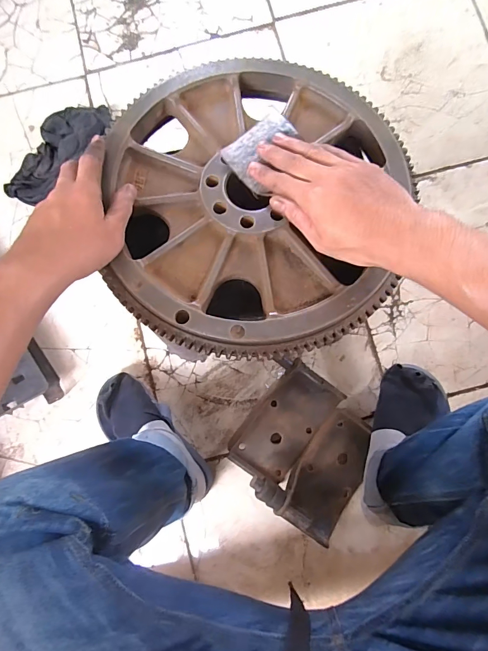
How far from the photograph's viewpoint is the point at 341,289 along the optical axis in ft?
1.077

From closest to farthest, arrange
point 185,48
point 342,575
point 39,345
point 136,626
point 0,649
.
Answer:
point 0,649 < point 136,626 < point 342,575 < point 39,345 < point 185,48

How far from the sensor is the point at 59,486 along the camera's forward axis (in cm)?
30.2

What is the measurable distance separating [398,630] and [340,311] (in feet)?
0.943

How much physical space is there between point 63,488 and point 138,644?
0.123 metres

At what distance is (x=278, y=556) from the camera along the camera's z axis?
24.42 inches

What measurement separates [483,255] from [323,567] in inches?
23.09

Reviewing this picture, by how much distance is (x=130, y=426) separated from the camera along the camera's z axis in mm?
592

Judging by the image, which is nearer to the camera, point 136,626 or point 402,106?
point 136,626

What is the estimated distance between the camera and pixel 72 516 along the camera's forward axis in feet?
0.918

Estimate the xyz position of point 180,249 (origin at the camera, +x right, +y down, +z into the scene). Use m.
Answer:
(-0.060, -0.071, 0.349)

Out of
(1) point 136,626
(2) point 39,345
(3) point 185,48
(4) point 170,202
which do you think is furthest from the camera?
(3) point 185,48

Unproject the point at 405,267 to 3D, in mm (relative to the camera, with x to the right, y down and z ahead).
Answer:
(122, -44, 282)

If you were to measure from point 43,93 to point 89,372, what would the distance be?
57.8 cm

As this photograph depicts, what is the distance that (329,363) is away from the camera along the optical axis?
67.1cm

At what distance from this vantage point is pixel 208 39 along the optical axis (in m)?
0.761

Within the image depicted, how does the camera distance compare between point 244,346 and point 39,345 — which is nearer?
point 244,346

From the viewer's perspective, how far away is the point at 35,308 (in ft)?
0.857

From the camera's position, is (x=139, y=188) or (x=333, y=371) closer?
(x=139, y=188)

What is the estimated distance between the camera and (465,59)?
71.9 cm

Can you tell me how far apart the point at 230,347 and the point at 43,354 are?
0.478 metres

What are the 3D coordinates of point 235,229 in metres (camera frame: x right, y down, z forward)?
(-0.008, -0.089, 0.346)

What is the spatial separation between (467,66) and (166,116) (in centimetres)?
67.1
